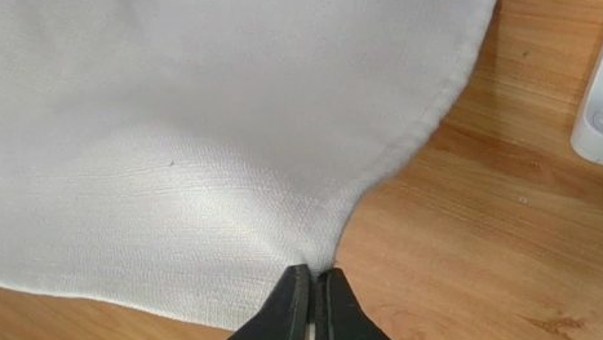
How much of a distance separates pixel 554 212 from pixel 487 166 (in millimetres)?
36

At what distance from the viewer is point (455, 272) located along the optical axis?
0.266m

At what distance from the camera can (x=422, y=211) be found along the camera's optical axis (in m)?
0.272

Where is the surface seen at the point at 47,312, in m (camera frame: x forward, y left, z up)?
(0.387, 0.180, -0.100)

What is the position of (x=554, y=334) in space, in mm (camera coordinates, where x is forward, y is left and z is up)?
(248, -117, -75)

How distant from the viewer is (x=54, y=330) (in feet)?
1.263

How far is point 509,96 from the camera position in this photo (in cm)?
25.3

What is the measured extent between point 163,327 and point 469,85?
23.1cm

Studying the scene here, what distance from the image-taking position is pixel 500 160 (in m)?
0.256

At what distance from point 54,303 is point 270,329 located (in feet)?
1.104

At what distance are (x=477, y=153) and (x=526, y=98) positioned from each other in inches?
1.26

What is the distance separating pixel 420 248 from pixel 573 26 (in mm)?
121

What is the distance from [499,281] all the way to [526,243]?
0.072 feet

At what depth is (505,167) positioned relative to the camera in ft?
0.837

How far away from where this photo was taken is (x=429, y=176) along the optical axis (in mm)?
270

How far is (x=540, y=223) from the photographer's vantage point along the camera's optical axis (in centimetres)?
24.9

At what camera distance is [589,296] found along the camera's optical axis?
242 millimetres

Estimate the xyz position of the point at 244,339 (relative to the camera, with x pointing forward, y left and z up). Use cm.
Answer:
(9.3, 1.0, -2.9)
